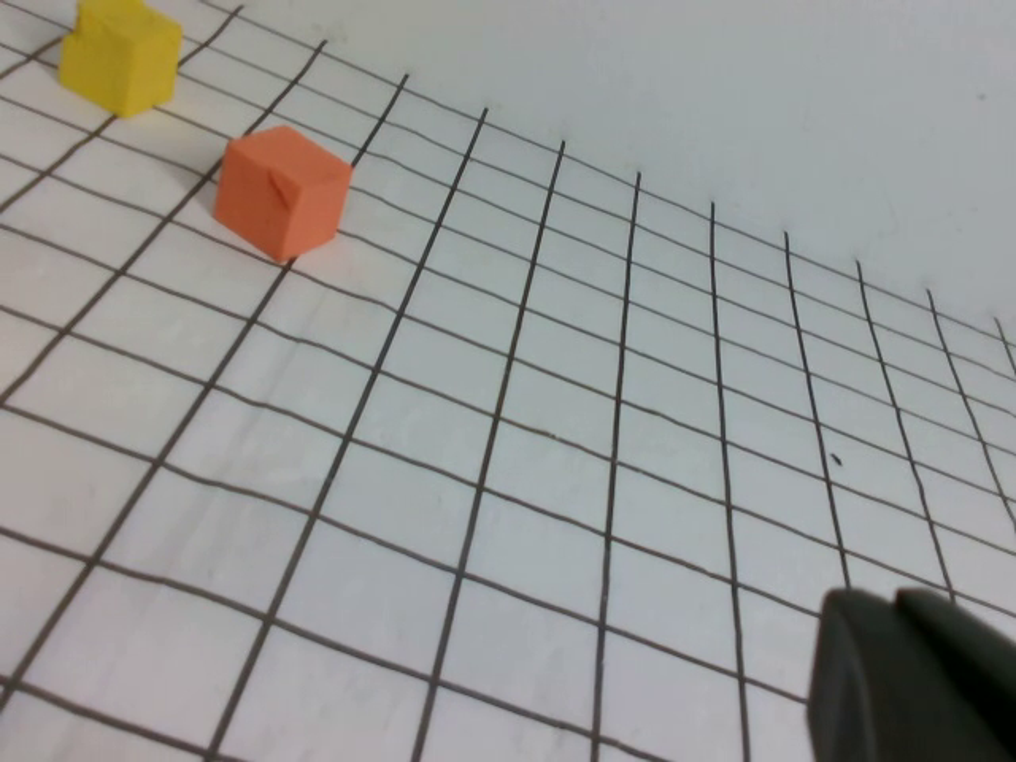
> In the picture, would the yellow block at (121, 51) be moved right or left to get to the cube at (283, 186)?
right
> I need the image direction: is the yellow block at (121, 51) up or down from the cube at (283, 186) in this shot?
up
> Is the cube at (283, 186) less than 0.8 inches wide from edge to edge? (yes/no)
no
